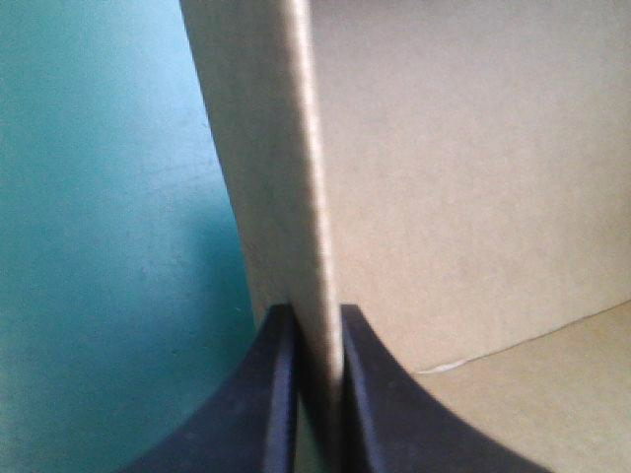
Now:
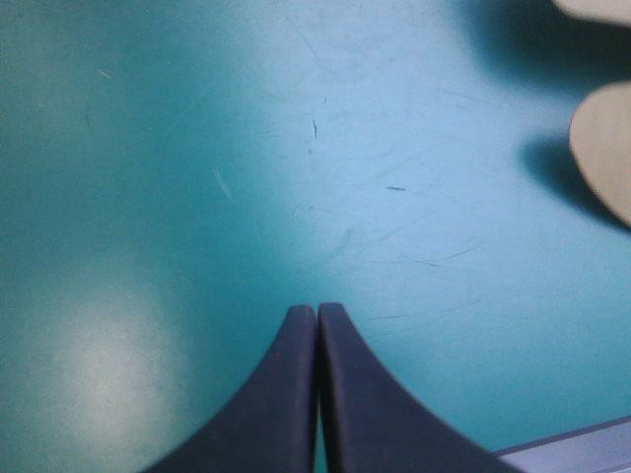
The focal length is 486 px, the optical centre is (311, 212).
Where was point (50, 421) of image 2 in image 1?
out of view
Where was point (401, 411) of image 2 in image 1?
on the gripper
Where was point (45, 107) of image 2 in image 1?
out of view
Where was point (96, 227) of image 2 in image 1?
out of view
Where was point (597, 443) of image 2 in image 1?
out of view
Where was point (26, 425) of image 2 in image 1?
out of view
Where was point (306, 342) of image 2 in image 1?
on the gripper
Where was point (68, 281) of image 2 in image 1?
out of view
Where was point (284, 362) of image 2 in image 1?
on the gripper
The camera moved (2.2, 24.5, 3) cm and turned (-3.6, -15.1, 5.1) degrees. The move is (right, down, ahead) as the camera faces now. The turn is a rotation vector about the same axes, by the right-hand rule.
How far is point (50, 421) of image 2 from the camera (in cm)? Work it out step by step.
Same point in image 1: out of view, so can't triangulate
Depth by eye ≈ 22.4 cm
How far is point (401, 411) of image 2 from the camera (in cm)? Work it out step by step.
Same point in image 1: it moves with the camera, so can't triangulate
Depth by eye ≈ 7.2 cm
